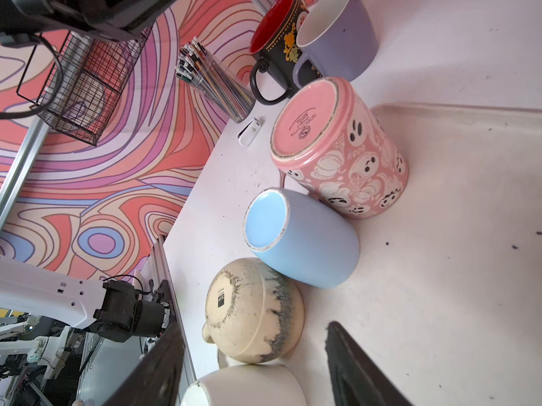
Input: Along the approach axis only, how far from the fingertips to the black mug at <275, 46>?
Output: About 36 centimetres, forward only.
Input: How much should the claw move across and up or down to aim at the lilac mug at <337, 38>?
Output: It needs 12 centimetres to the right and 13 centimetres up.
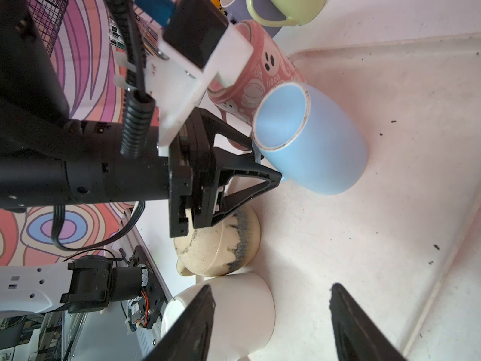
Input: Along the approach axis only, how far from the fingertips to the pink mug at <263, 78>?
Output: About 15 centimetres, forward only.
Input: How much should the claw move across and up or down to aim at the pink mug at <263, 78>?
Output: It needs 0 centimetres to the left and 8 centimetres up.
